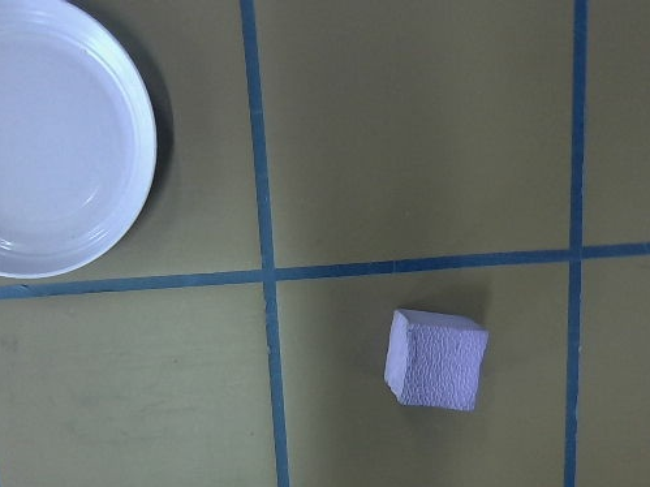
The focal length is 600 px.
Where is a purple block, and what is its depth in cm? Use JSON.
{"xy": [439, 362], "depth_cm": 42.2}
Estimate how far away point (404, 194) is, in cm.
46.1
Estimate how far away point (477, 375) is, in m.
0.42
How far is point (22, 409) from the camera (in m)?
0.49
